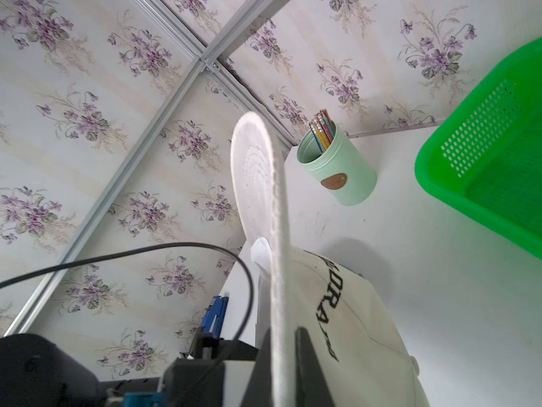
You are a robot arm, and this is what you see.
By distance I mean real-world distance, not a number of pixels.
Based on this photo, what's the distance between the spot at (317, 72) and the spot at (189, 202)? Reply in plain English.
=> Straight line: 49.2 cm.
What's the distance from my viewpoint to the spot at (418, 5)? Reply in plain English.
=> The spot at (418, 5) sits about 38.4 cm away.
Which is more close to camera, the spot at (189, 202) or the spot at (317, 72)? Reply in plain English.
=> Looks like the spot at (317, 72).
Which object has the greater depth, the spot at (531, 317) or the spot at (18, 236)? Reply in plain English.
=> Farther: the spot at (18, 236)
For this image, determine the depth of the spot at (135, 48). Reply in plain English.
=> It's about 65.4 cm away.
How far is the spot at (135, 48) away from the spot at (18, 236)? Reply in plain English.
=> The distance is about 49.0 cm.
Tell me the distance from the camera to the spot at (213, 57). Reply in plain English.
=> Somewhere near 67.3 cm.
